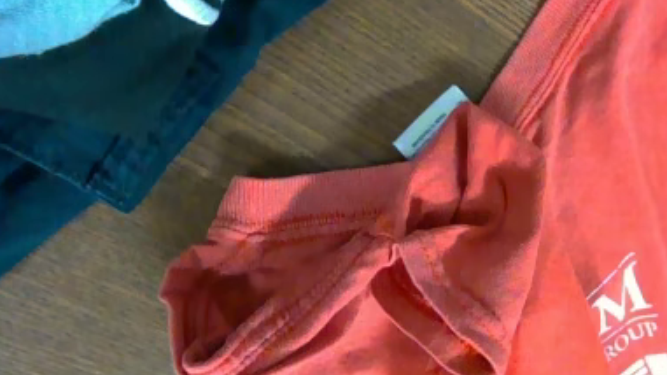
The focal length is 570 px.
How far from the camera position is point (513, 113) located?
21.7 centimetres

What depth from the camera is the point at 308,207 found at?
8.03 inches

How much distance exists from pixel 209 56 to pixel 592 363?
0.619 feet

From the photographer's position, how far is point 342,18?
20.5 cm

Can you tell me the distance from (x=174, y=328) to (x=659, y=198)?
0.666 feet

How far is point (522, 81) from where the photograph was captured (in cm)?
21.7

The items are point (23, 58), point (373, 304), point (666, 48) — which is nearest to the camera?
point (23, 58)

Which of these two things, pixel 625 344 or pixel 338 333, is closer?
pixel 338 333

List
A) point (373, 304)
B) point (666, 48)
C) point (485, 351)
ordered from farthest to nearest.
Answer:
point (666, 48)
point (373, 304)
point (485, 351)

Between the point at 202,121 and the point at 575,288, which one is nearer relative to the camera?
the point at 202,121

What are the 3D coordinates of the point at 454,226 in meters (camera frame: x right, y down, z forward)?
(0.042, 0.014, 0.194)

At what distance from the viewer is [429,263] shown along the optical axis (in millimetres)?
186

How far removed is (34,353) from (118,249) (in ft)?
0.14

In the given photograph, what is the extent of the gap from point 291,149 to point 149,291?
0.07 metres

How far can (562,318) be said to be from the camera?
21.5 centimetres

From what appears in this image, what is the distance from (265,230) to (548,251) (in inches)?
4.28

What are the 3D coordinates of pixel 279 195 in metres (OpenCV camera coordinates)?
(-0.018, 0.003, 0.199)

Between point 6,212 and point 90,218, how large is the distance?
0.03m

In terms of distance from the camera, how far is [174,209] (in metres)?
0.20

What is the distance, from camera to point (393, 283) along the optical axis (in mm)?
194

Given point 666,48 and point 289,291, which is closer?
point 289,291

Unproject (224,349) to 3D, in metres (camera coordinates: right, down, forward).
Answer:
(-0.031, 0.048, 0.169)

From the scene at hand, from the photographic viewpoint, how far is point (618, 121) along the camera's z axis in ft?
0.72
